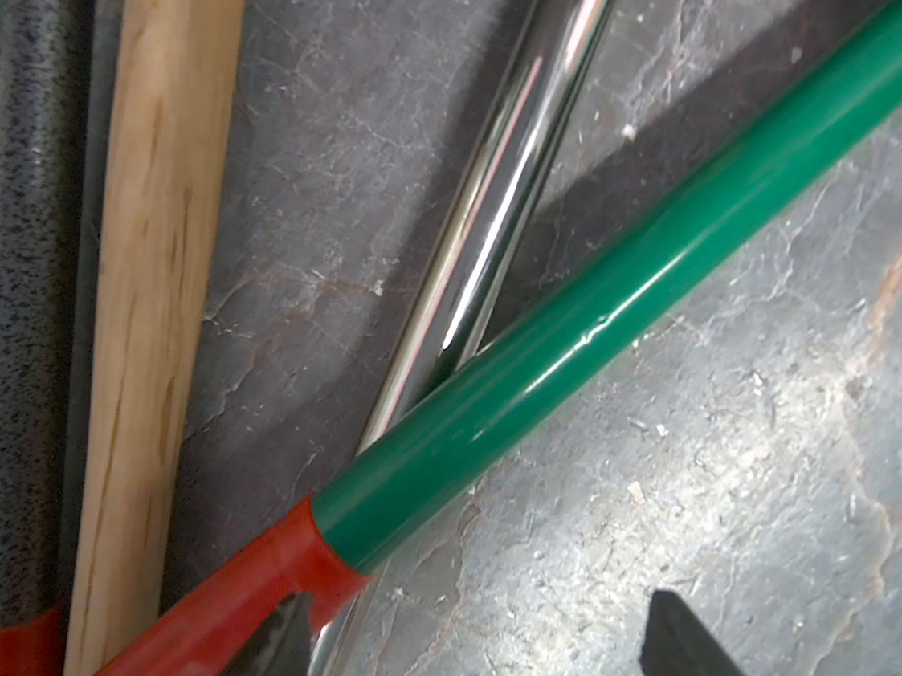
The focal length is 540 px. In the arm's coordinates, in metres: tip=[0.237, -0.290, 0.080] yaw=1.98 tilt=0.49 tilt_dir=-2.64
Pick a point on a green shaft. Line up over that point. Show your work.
Green shaft: pixel (443, 445)
Where the gripper would land: (483, 512)
Gap right in the image ≈ -0.007 m
Gap up in the image ≈ 0.026 m
Image right, in the arm's axes = (cos(yaw), sin(yaw)) = (cos(1.98), sin(1.98)) = (-0.398, 0.917)
Image up, in the arm's axes = (-sin(yaw), cos(yaw)) = (-0.917, -0.398)
Move = gap right · image right + gap up · image up = -0.007 · (-0.398, 0.917) + 0.026 · (-0.917, -0.398) = (-0.021, -0.017) m
Goal = tip + move = (0.237, -0.290) + (-0.021, -0.017) = (0.216, -0.307) m
Distance to move = √((-0.021)² + (-0.017)²) = 0.027 m
Lined up before moving (within 0.02 m)? 0.027 ≥ 0.02, so no
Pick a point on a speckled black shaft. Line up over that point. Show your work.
Speckled black shaft: pixel (26, 421)
Where the gripper would land: (483, 512)
Gap right in the image ≈ -0.124 m
Gap up in the image ≈ 0.028 m
Image right, in the arm's axes = (cos(yaw), sin(yaw)) = (cos(1.98), sin(1.98)) = (-0.398, 0.917)
Image up, in the arm's axes = (-sin(yaw), cos(yaw)) = (-0.917, -0.398)
Move = gap right · image right + gap up · image up = -0.124 · (-0.398, 0.917) + 0.028 · (-0.917, -0.398) = (0.024, -0.125) m
Goal = tip + move = (0.237, -0.290) + (0.024, -0.125) = (0.261, -0.415) m
Distance to move = √(0.024² + (-0.125)²) = 0.127 m
Lined up before moving (within 0.02 m)? 0.127 ≥ 0.02, so no
